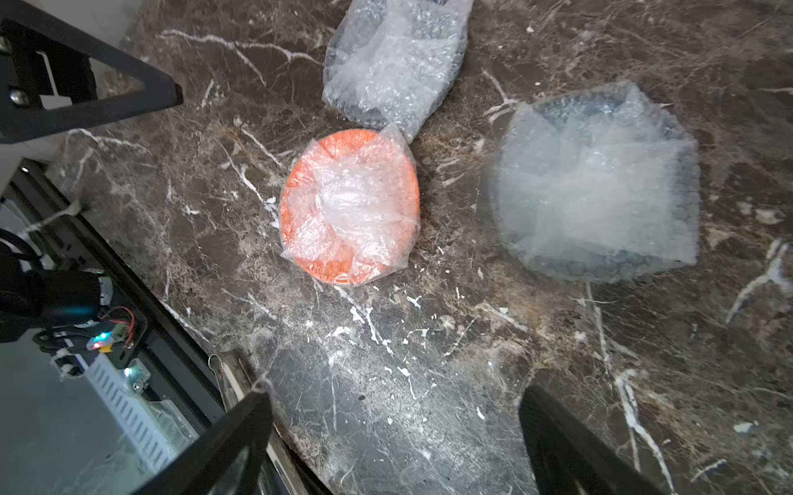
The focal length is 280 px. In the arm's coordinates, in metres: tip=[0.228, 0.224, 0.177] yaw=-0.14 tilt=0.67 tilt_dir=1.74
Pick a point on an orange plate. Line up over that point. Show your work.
Orange plate: pixel (343, 143)
Spot straight below the gripper: (438, 337)
Gap right in the picture ≈ -0.096 m
Gap up in the picture ≈ 0.183 m
Picture right, in the arm's axes = (cos(yaw), sin(yaw)) = (cos(-0.14), sin(-0.14)) = (0.990, -0.140)
Picture up, in the arm's axes = (-sin(yaw), cos(yaw)) = (0.140, 0.990)
Move = gap right × picture right + gap up × picture up = -0.096 × (0.990, -0.140) + 0.183 × (0.140, 0.990) = (-0.069, 0.195) m
Goal = tip + move = (0.228, 0.224) + (-0.069, 0.195) = (0.159, 0.419) m
Length of the move = √((-0.069)² + 0.195²) = 0.207 m
Already lined up (within 0.02 m)? 0.207 ≥ 0.02, so no
